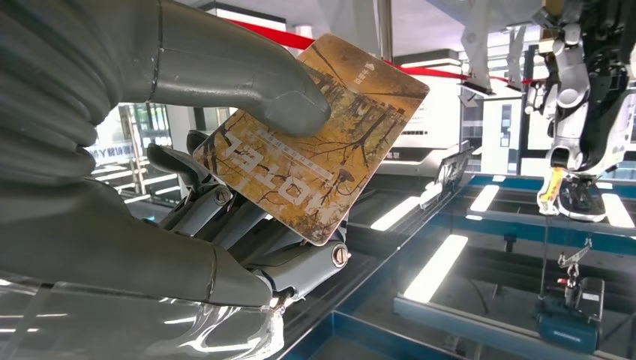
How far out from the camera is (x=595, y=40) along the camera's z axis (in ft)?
4.79

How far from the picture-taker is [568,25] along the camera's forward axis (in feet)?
4.68

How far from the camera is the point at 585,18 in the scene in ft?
4.72

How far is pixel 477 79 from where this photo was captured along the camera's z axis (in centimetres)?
300.8

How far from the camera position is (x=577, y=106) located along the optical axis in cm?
144.4

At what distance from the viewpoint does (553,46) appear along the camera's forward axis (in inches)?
57.90

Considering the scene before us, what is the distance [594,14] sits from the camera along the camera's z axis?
4.681 ft
